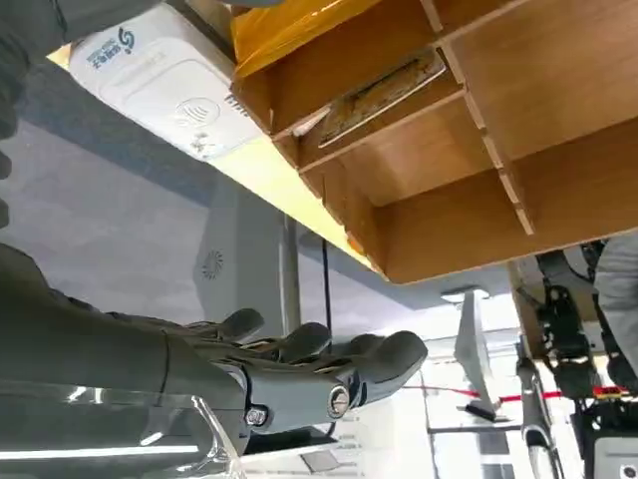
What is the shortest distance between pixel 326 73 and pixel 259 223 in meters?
1.216

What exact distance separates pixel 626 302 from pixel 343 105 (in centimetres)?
104.7

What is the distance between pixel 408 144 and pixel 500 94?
2.33 inches

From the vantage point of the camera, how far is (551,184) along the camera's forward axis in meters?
0.252

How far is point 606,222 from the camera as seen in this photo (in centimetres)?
23.0

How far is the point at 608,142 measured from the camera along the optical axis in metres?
0.241

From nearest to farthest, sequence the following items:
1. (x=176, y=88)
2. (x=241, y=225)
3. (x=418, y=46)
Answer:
(x=418, y=46) < (x=176, y=88) < (x=241, y=225)

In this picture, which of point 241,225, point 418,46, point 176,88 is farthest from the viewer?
point 241,225

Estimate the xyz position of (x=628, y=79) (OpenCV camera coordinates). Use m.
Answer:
(0.154, -0.080, 0.222)

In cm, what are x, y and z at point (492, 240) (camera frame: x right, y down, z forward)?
(10.3, 0.1, 26.2)

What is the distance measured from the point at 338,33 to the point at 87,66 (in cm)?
14.5

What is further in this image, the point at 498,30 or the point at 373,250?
the point at 373,250

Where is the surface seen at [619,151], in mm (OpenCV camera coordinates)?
(159, -47, 236)

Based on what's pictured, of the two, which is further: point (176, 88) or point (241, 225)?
point (241, 225)

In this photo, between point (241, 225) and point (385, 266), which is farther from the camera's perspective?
point (241, 225)

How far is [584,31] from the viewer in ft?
0.686

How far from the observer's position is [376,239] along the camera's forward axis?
305 mm

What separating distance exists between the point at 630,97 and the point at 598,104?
14 mm

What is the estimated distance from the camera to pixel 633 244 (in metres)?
0.969

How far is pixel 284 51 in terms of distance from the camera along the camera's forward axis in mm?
203

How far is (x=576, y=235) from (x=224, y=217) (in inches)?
47.14

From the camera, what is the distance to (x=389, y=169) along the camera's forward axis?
29.2 centimetres

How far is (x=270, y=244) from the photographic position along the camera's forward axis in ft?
4.786
